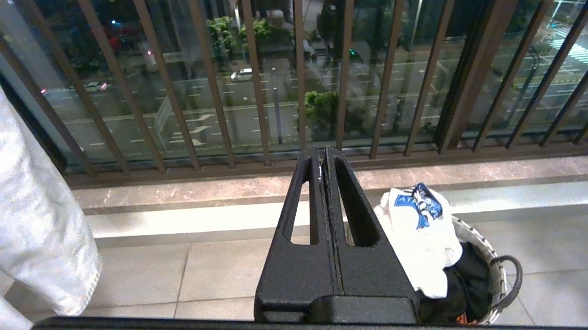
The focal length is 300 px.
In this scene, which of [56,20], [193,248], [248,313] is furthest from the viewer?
[193,248]

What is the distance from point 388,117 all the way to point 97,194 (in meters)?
1.089

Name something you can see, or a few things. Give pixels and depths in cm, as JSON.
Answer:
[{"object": "black garment", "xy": [464, 284], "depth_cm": 74.2}, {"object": "laundry basket", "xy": [498, 275], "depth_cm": 73.5}, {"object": "pale cloth", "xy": [37, 220], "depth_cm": 55.9}]

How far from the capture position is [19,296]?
1.100 meters

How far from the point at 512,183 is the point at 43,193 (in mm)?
1375

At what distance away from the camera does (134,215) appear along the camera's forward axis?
1.141 m

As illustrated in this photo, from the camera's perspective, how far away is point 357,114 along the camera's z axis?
98.8cm

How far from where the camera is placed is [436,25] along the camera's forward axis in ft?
2.603

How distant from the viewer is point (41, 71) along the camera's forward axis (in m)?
0.850

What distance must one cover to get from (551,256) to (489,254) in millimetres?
591

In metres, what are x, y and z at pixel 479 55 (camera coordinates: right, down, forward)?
(0.537, -0.322, 0.839)

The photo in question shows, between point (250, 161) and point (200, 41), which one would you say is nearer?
point (200, 41)

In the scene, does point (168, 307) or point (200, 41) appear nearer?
point (200, 41)

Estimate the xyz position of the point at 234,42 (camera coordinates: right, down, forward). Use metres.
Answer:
(-0.155, -0.336, 0.799)

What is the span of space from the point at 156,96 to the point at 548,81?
1.205m

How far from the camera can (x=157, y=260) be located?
1204mm

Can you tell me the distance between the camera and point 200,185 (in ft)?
3.623

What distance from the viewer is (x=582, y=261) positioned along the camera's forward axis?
1.098 meters
